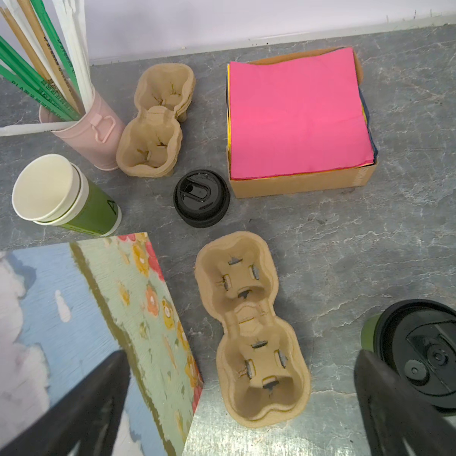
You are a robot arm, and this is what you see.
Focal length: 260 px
Sweeping sideways from the photo's centre, which direction gets you to the edge without ever passing the takeout coffee at (425,355), right or left?
Answer: left
To shift a digital zoom from framing the takeout coffee at (425,355) to framing the two-cup pulp carrier at (251,328), which horizontal direction must the view pan in the image, right or left?
Answer: left
In normalised coordinates running from -1 at the left edge to +1 at the right edge, is the pink straw holder at (85,130)'s horizontal coordinate negative or positive?
Answer: negative
Which side of the photo is the pink straw holder at (85,130) not on, left or right?
Answer: right
